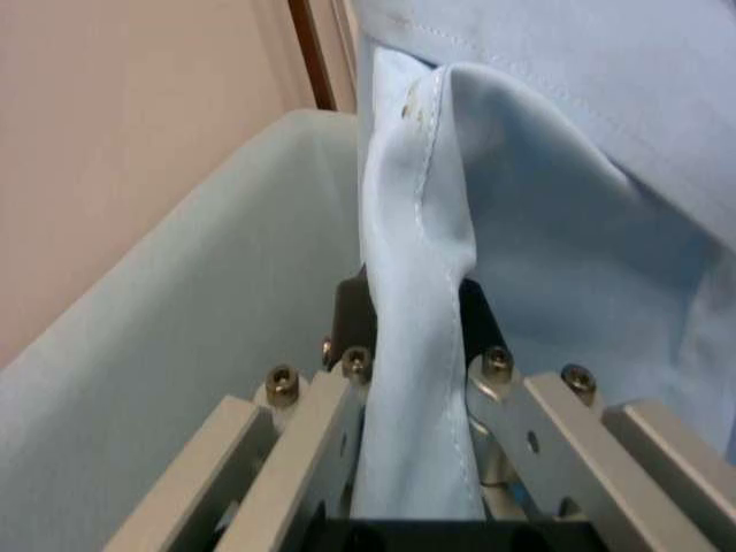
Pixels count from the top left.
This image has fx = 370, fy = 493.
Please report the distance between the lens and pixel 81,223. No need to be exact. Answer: 50cm
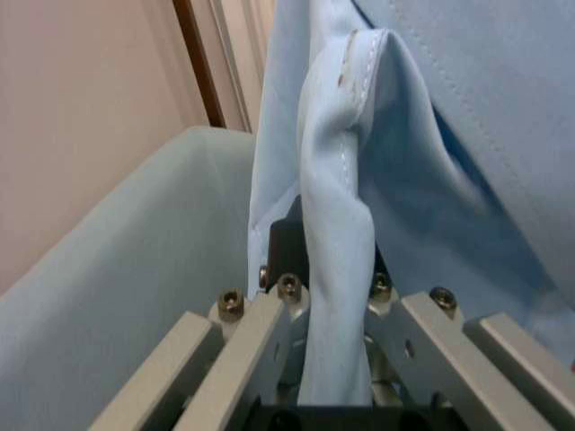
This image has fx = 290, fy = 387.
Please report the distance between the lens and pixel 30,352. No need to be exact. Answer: 38cm
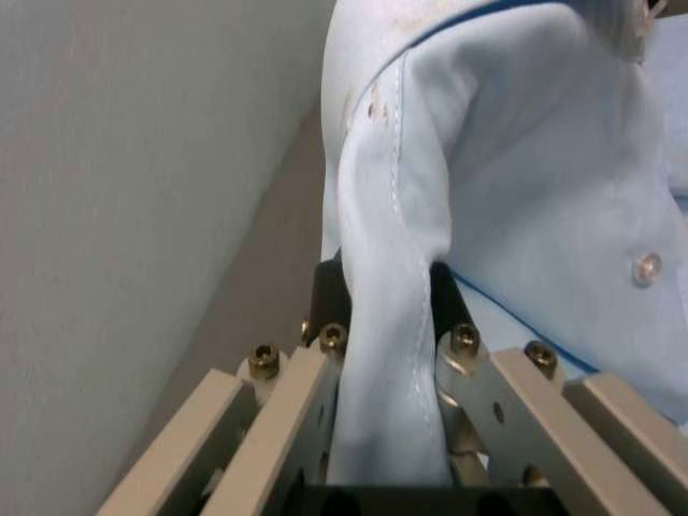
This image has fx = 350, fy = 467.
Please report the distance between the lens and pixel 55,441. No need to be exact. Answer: 39cm
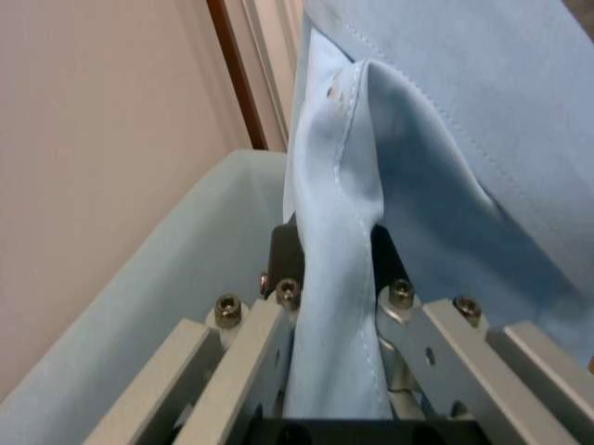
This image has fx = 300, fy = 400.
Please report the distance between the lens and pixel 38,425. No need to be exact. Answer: 39cm
